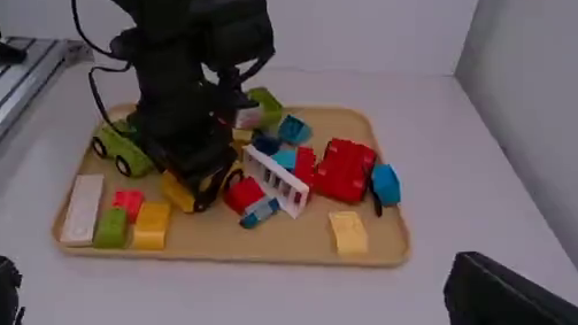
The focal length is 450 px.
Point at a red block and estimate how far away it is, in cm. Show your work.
Position in the image: (245, 194)
Endpoints: (230, 206), (256, 184)
Apparent span = sqrt((256 - 230)**2 + (206 - 184)**2) = 34 px
Actual span ~ 3.8 cm
Depth = focal length * actual span / apparent span = 450 * 3.8 / 34 = 50.3 cm
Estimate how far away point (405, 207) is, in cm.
52.5
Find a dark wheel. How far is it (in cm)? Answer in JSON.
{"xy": [122, 165], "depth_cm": 55.4}
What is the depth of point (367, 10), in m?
0.714
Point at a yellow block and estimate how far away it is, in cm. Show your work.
Position in the image: (349, 232)
Endpoints: (344, 211), (355, 253)
Apparent span = sqrt((355 - 344)**2 + (253 - 211)**2) = 43 px
Actual span ~ 4.5 cm
Depth = focal length * actual span / apparent span = 450 * 4.5 / 43 = 47.1 cm
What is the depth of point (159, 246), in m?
0.463
